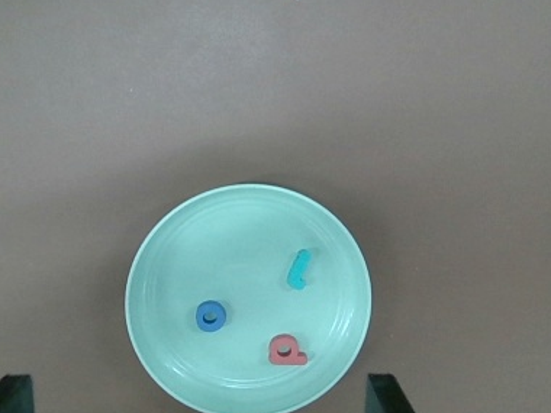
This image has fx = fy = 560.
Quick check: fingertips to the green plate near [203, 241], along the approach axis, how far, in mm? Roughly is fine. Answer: 299 mm
